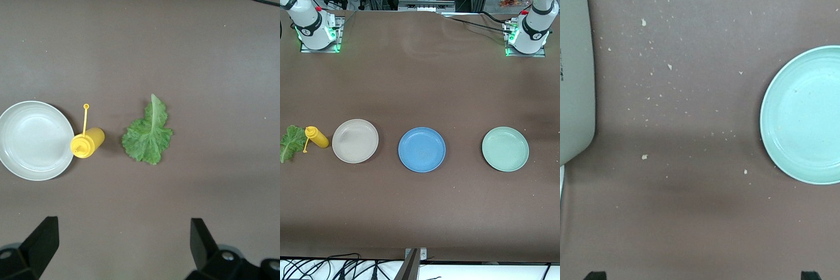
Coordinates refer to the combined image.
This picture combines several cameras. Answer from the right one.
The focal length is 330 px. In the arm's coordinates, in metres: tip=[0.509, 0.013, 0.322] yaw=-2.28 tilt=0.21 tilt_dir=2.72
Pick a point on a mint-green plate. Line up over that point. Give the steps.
Mint-green plate: at (829, 113)
Going straight down, the gripper lands at: (705, 133)
Gap right in the picture ≈ 0.183 m
Gap up in the picture ≈ 0.024 m
Picture right, in the arm's axes = (cos(yaw), sin(yaw)) = (cos(-2.28), sin(-2.28)) = (-0.651, -0.759)
Picture up, in the arm's axes = (-sin(yaw), cos(yaw)) = (0.759, -0.651)
Move = gap right · picture right + gap up · picture up = 0.183 · (-0.651, -0.759) + 0.024 · (0.759, -0.651) = (-0.101, -0.155) m
New position = tip + move = (0.509, 0.013) + (-0.101, -0.155) = (0.408, -0.142) m
Length of the move = √((-0.101)² + (-0.155)²) = 0.185 m
Already lined up (within 0.02 m)? 0.185 ≥ 0.02, so no
